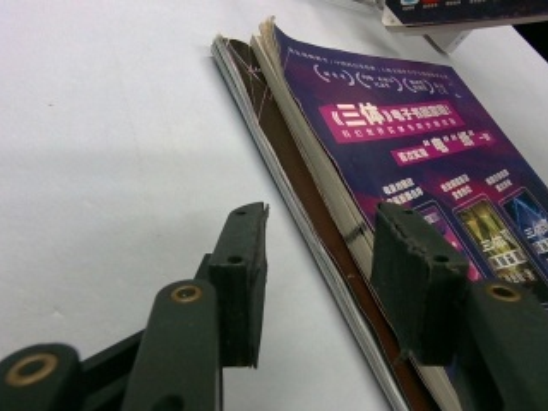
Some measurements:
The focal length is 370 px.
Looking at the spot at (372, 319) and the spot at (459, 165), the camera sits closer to the spot at (372, 319).
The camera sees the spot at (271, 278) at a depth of 143 mm.
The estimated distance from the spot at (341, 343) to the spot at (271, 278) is 36 mm.
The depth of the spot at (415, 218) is 92 mm.
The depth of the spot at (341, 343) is 138 mm.
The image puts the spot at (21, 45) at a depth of 160 mm.
